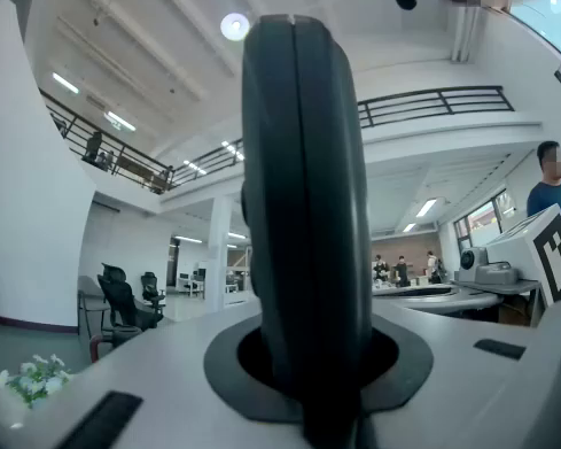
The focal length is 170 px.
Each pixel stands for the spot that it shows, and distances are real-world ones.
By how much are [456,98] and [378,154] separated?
1.999 m

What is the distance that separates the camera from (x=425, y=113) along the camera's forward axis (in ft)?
5.913

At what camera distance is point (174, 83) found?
12.912 ft

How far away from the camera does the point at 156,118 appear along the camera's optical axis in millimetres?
5037

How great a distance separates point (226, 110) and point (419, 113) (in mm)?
4739

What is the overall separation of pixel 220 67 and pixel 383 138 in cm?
493.7

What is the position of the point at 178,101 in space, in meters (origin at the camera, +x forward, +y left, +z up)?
(4.585, 3.493, 3.868)

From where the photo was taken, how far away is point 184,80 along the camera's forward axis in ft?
12.809

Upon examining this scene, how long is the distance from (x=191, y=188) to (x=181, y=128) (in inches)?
135.97

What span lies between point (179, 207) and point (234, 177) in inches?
69.30

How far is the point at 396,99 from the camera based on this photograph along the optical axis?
2.020 m

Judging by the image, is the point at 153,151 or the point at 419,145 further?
the point at 153,151

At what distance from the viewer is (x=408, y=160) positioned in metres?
1.713

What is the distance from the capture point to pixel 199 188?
11.242 ft

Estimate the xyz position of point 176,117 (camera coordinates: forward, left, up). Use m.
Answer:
(5.175, 3.844, 3.647)

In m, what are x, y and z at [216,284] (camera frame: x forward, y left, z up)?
(2.708, 1.030, -0.952)

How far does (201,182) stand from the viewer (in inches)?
132.36

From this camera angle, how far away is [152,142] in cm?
604.0

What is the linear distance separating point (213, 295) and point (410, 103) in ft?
14.474
